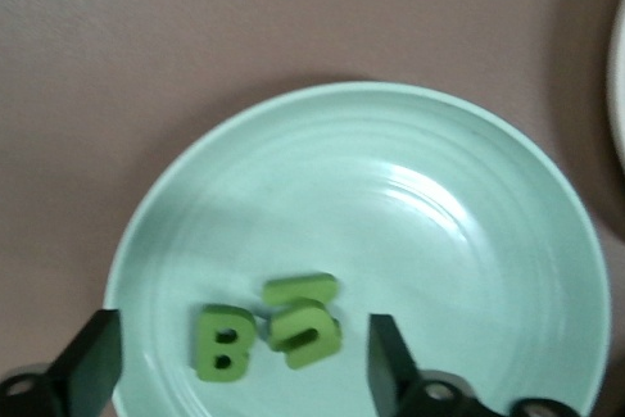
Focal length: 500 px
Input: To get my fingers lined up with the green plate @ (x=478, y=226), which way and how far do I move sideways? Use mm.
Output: right 94 millimetres
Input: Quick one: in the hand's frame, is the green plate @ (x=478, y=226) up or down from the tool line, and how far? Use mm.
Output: up 29 millimetres
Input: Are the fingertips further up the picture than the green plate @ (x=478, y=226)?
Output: no
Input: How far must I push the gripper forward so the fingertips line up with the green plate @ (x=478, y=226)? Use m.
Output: about 0.045 metres
